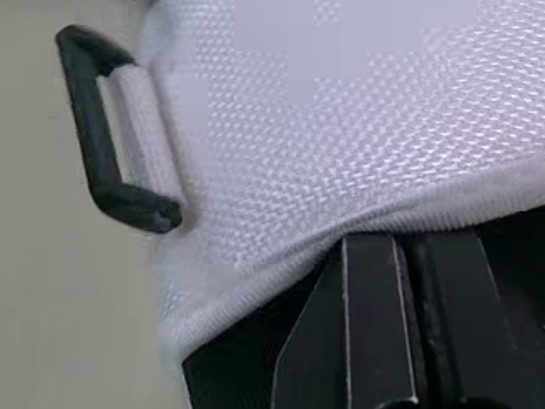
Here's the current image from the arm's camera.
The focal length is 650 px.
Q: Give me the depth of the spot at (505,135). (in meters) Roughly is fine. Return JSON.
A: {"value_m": 0.08}
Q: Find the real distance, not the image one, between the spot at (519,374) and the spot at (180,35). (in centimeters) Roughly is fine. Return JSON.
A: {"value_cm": 8}
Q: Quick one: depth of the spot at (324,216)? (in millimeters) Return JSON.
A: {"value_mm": 88}
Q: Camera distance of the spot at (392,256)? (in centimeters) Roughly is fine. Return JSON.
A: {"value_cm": 8}
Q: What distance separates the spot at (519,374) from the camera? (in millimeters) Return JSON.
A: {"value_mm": 61}
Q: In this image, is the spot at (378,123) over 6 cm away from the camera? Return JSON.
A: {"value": true}
